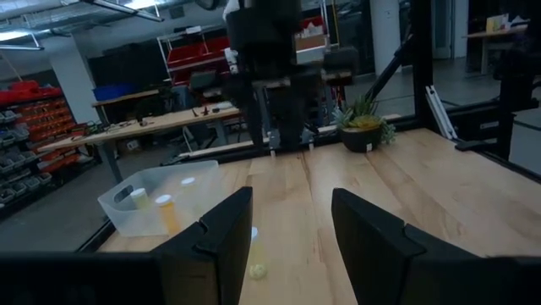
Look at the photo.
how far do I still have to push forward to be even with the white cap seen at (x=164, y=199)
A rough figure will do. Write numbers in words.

thirty-one centimetres

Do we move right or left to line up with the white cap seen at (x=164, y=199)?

left

